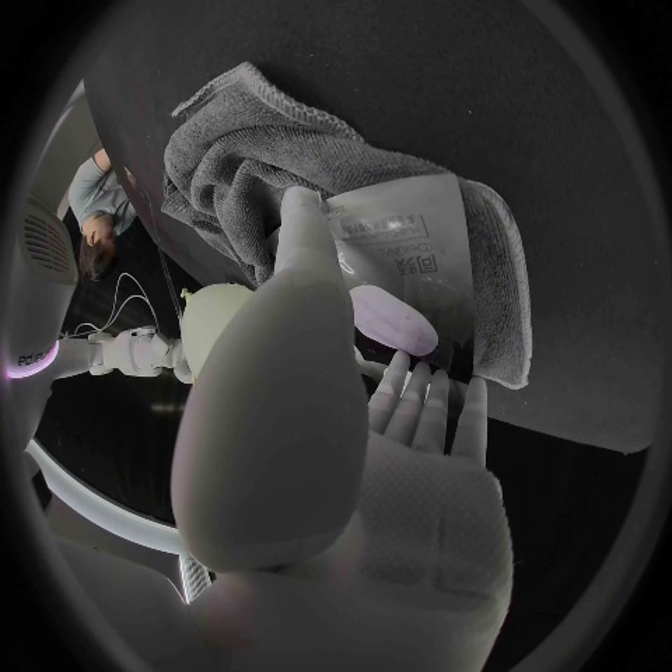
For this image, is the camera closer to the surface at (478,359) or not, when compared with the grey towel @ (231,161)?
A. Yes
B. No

B

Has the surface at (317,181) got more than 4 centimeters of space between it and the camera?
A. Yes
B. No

A

